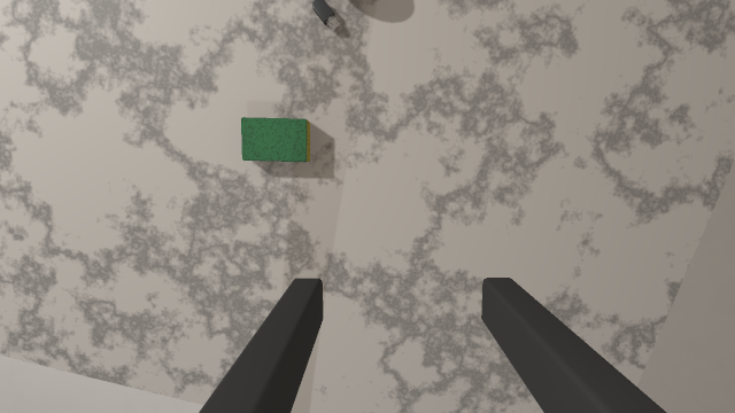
The depth of the sponge located at (x=276, y=139) is 424 millimeters.
The distance between the camera and the plug located at (x=325, y=14) comes out to 415 millimeters.
The camera is separated from the spot at (x=517, y=110) by 443 millimeters.
As far as I can tell, the spot at (x=86, y=273) is 478 millimeters from the camera.
